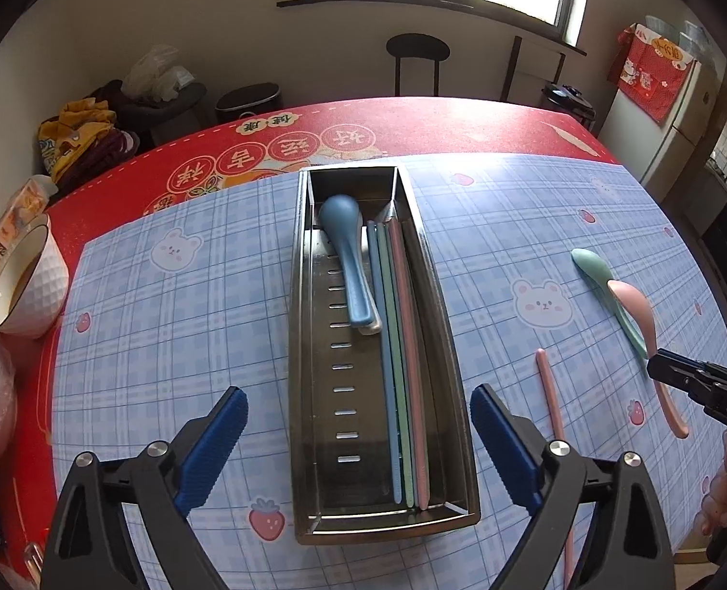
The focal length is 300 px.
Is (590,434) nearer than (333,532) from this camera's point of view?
No

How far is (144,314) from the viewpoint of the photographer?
217mm

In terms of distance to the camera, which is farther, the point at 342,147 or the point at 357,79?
the point at 357,79

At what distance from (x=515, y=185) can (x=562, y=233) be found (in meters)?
0.086

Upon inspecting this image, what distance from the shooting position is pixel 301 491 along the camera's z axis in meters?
0.124

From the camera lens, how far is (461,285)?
23.8 centimetres

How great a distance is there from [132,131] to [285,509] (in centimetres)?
95.0

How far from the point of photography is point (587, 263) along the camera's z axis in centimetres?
23.8

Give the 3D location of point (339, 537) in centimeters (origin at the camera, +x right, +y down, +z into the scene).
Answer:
(-1.1, 12.0, 11.1)

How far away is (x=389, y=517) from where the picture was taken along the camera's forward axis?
141mm

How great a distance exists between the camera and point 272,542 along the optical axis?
0.134m

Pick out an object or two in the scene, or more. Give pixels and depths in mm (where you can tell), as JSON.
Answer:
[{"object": "red mat", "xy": [407, 129], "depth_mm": 379}, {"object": "steel utensil tray", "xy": [301, 332], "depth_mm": 172}, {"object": "blue spoon", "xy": [347, 259], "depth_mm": 230}, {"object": "white bowl", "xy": [26, 283]}]

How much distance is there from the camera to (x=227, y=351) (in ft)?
0.670

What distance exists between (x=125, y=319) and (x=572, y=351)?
1.335ft

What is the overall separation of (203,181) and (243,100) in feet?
2.369

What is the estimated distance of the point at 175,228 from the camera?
0.273m

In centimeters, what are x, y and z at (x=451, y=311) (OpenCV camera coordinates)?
(6.9, 1.3, 22.5)

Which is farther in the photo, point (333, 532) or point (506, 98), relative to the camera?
point (506, 98)
